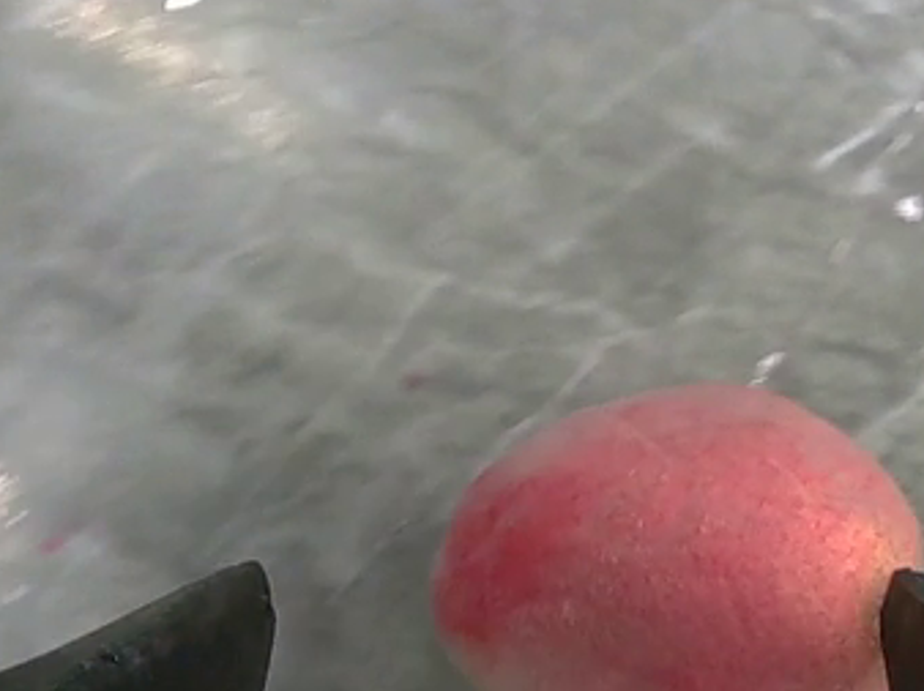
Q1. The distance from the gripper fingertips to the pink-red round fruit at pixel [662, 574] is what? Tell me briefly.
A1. It's 1.4 cm.

